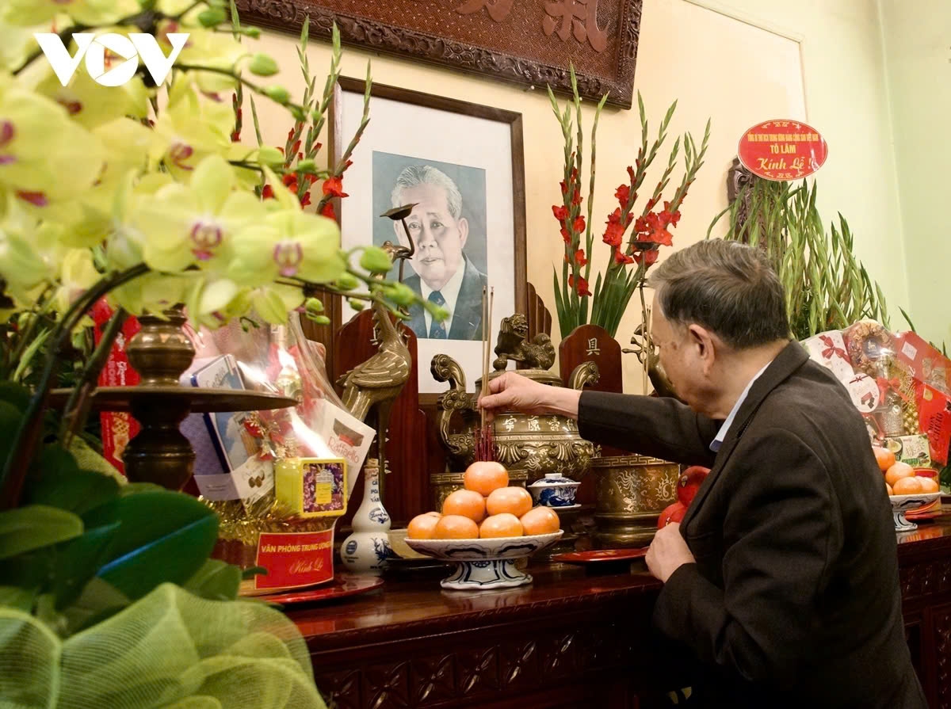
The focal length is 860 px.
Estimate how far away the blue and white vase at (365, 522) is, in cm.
136.5
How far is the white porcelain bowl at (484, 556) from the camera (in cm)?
126.1
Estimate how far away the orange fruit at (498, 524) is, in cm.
124.2
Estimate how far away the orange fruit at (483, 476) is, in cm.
132.4
